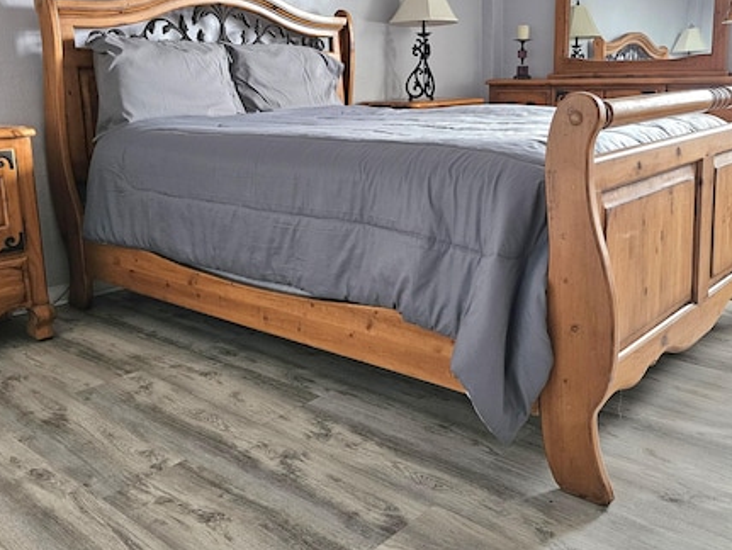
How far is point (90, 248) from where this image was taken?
310 cm

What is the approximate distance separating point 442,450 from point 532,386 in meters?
0.36

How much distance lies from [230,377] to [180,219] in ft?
1.90

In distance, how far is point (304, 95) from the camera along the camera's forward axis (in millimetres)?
3572

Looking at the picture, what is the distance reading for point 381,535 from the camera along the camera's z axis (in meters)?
1.56

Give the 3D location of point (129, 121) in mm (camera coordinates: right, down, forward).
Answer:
(-913, -600, 2954)

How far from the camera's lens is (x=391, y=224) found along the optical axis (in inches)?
74.6

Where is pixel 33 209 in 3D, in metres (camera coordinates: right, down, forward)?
(-1.17, -0.23, 2.72)

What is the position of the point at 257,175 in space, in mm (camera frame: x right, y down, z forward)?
(-328, -303, 2289)

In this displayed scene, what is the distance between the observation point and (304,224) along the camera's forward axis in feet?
7.03

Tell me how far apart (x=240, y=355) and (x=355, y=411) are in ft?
2.05

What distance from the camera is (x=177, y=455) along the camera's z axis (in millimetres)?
1924

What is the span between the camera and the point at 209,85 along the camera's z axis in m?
3.20

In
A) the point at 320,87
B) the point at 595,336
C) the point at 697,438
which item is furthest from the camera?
the point at 320,87

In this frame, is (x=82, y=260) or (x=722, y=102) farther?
(x=82, y=260)

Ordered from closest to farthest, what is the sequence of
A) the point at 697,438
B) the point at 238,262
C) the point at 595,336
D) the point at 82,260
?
the point at 595,336
the point at 697,438
the point at 238,262
the point at 82,260

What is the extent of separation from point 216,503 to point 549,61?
166 inches

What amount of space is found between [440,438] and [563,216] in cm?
72

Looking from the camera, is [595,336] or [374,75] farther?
[374,75]

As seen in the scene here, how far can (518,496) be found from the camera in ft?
5.48

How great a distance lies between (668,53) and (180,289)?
3381 millimetres

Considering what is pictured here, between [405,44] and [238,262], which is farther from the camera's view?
[405,44]

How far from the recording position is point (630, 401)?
2.10 m
